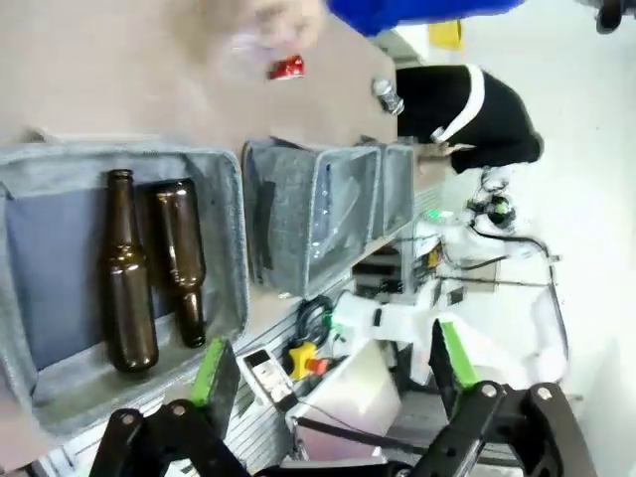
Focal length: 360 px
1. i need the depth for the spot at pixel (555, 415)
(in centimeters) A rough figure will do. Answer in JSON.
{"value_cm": 7}
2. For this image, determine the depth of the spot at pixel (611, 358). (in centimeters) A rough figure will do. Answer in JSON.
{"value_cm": 266}
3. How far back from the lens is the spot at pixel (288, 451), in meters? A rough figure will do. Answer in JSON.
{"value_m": 0.95}
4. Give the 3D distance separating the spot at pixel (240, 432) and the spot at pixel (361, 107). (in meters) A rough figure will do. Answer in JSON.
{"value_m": 0.84}
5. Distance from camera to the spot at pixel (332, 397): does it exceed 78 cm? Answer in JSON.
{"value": true}
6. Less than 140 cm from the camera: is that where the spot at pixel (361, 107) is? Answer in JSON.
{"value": true}
